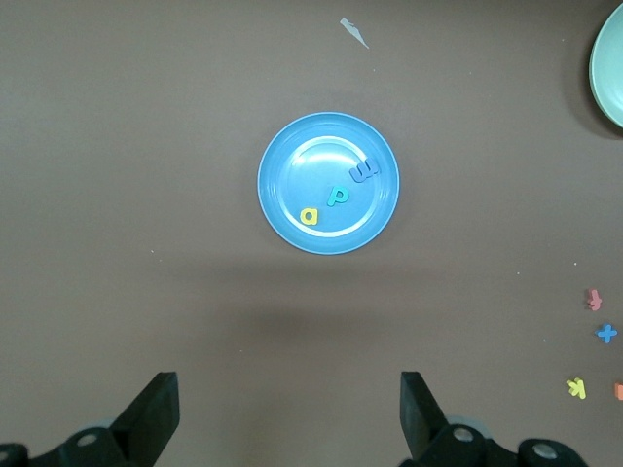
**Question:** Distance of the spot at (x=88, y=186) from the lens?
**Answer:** approximately 54.4 centimetres

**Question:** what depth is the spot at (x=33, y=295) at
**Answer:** approximately 56.5 centimetres

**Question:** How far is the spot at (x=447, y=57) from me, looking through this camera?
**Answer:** approximately 52.6 centimetres

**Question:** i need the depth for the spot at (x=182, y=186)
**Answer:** approximately 54.6 centimetres

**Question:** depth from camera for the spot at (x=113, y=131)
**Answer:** approximately 53.3 centimetres

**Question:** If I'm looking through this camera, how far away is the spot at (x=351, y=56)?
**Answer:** approximately 52.4 centimetres

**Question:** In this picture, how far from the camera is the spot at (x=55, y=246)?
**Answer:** approximately 55.5 centimetres

